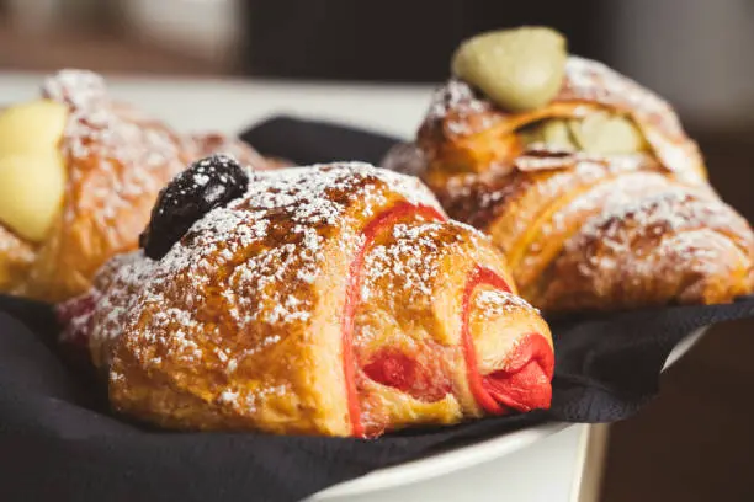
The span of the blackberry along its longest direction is three centimetres.
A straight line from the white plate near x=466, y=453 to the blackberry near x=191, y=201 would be ten centimetres long.
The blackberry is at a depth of thirty-eight centimetres.
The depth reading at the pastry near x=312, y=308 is thirty-four centimetres.
